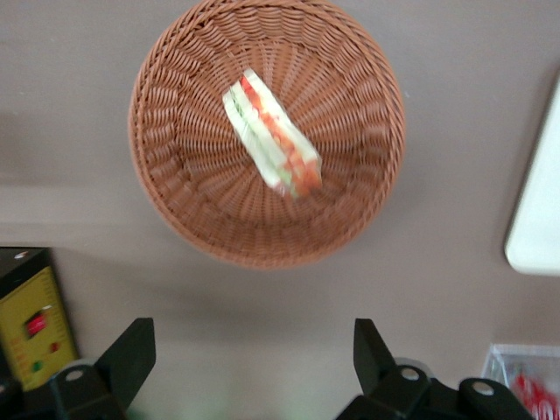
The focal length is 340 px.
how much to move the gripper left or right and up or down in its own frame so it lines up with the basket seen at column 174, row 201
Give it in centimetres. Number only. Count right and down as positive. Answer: -11.4, -2.7
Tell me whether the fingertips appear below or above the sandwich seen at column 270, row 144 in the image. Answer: below
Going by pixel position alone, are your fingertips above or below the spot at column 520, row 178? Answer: below
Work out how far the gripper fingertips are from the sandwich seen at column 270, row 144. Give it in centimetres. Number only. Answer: 18.4
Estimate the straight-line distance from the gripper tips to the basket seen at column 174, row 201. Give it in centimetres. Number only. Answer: 27.3
